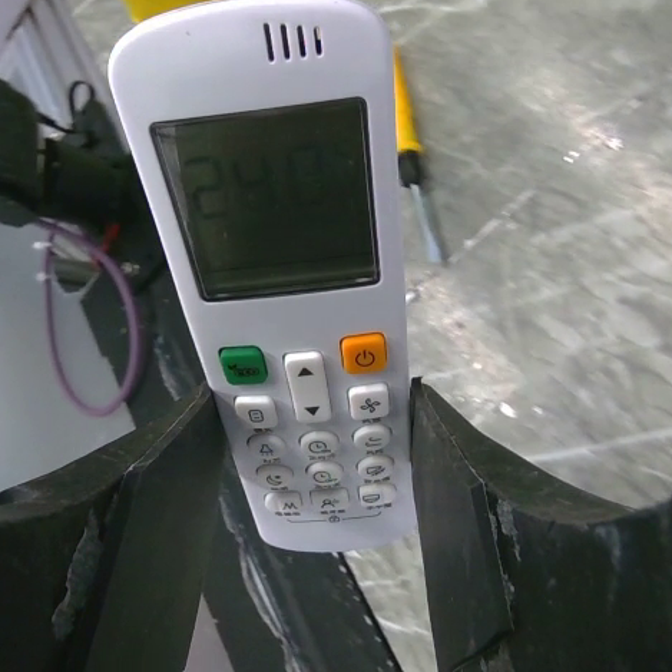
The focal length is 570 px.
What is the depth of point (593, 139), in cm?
27.9
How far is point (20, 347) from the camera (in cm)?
55.4
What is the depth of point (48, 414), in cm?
51.8
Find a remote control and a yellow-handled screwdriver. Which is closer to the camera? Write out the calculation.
Remote control: pixel (255, 99), depth ≈ 9.2 cm
Yellow-handled screwdriver: pixel (414, 185), depth ≈ 32.7 cm
Compare the depths: 9.2 < 32.7
Closer: remote control
